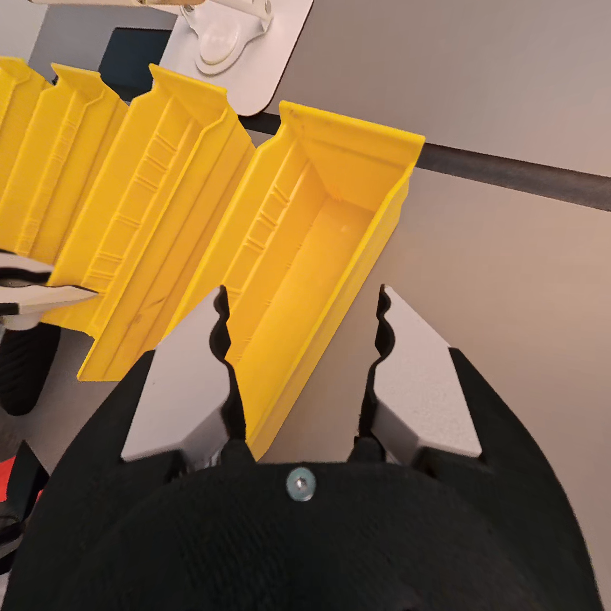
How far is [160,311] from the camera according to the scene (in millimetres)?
264

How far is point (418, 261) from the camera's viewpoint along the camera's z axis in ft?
0.763

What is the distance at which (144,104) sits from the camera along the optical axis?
0.244 meters

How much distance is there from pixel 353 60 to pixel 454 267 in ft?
0.819

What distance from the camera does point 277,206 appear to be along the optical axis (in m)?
0.221

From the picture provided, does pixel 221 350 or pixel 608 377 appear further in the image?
pixel 608 377

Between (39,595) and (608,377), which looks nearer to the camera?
(39,595)

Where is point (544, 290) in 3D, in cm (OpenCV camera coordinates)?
(18.4, -1.2, 19.8)

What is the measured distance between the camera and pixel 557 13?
0.697 feet

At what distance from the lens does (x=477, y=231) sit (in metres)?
0.218

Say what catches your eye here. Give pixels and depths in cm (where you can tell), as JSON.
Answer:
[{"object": "bin", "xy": [158, 214]}, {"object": "bracket", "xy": [238, 49], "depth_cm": 32.7}, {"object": "dark screen", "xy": [132, 56], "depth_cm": 41.9}, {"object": "dark strip", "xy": [495, 172], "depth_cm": 21.8}, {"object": "grey table", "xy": [495, 297], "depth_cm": 20.9}]

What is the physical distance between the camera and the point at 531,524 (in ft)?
0.157

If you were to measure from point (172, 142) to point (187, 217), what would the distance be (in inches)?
4.31

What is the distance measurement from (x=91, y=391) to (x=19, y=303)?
7.92 inches

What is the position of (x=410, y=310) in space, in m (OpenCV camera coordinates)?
(0.044, 0.002, 0.108)

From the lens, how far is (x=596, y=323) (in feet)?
0.607

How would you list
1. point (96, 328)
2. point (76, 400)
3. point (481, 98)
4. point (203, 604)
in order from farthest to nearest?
point (76, 400) > point (96, 328) > point (481, 98) > point (203, 604)

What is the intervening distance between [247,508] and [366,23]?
1.362 ft
